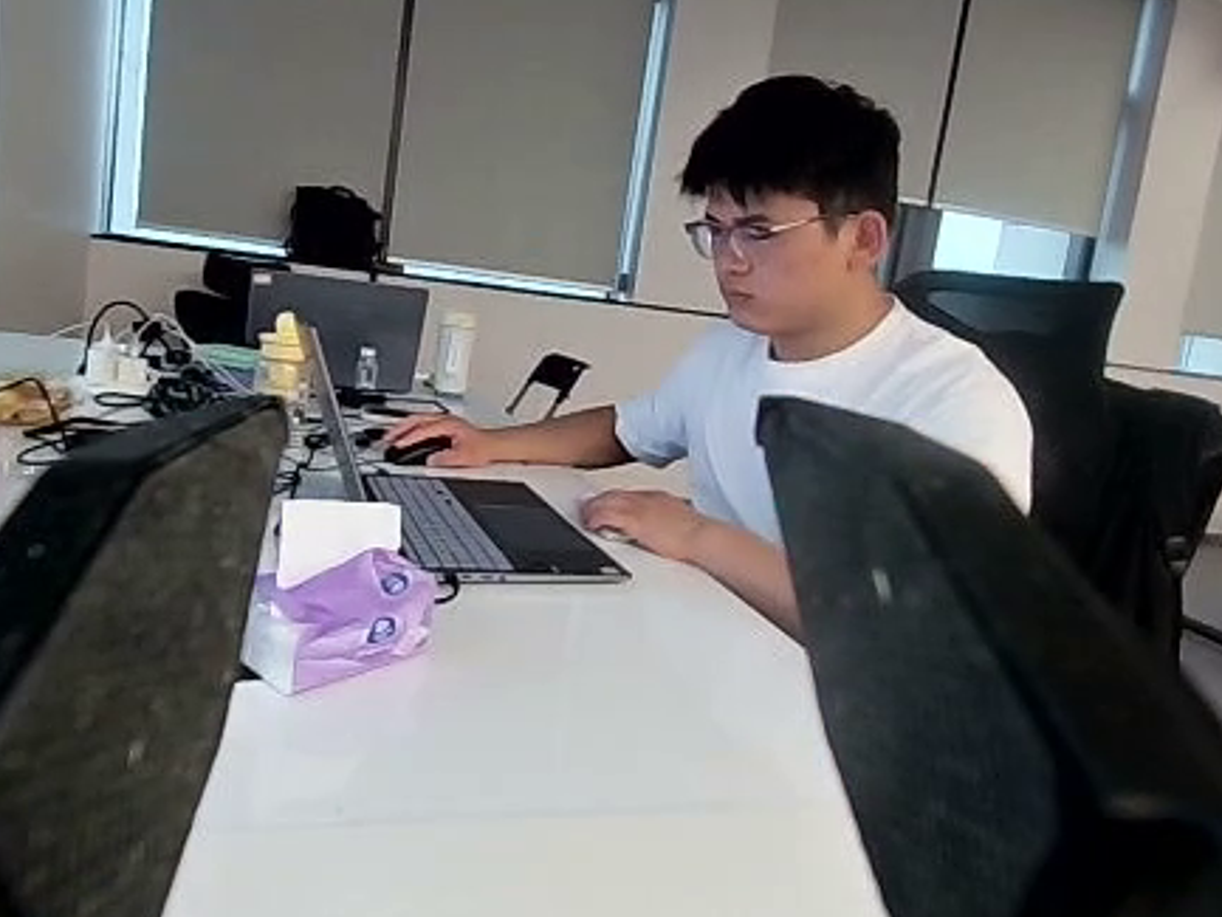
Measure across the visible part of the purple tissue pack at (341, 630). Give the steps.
True size ≈ 7.0 cm
Opposite edges: (327, 572), (352, 676)
Size in the image = sqrt((352 - 327)^2 + (676 - 572)^2) = 107 px
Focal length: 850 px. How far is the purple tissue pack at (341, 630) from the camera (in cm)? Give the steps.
Distance = focal length * true size / size in the image = 850 * 7.0 / 107 = 55.6 cm
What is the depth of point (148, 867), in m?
0.07
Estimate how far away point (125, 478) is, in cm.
7.2
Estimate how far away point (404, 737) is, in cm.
51.5
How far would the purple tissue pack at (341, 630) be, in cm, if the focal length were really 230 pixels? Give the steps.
Distance = focal length * true size / size in the image = 230 * 7.0 / 107 = 15.0 cm
